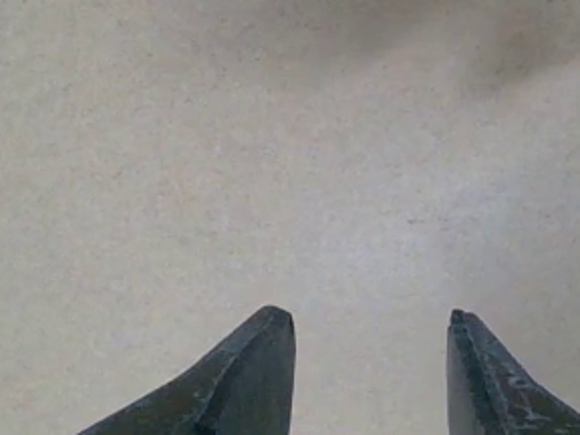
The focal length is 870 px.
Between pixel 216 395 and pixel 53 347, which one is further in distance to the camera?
pixel 53 347

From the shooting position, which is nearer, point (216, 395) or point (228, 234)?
point (216, 395)

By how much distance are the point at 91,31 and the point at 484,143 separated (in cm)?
9.0

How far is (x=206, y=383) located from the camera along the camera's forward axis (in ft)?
0.356

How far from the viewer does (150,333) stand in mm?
233

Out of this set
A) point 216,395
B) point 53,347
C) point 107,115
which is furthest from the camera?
point 53,347

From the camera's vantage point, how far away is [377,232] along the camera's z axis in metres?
0.205

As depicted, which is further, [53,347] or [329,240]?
[53,347]

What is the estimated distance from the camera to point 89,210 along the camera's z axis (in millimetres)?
218

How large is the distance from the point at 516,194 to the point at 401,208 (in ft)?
0.087

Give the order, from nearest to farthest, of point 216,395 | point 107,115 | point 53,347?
point 216,395, point 107,115, point 53,347

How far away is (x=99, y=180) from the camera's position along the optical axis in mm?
213

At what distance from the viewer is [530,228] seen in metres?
0.196

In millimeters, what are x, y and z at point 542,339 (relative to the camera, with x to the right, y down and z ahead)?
(63, 30, 210)

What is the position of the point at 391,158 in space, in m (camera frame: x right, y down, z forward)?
(0.023, -0.013, 0.195)

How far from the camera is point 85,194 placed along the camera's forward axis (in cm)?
21.6

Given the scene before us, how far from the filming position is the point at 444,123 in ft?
0.620

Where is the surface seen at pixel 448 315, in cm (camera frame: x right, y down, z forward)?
(3.9, 2.4, 21.2)

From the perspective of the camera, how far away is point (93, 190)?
0.707ft

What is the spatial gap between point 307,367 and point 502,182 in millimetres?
73

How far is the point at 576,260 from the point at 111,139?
0.367ft

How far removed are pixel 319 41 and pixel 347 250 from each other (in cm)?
5.1

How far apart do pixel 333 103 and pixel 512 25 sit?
1.67 inches
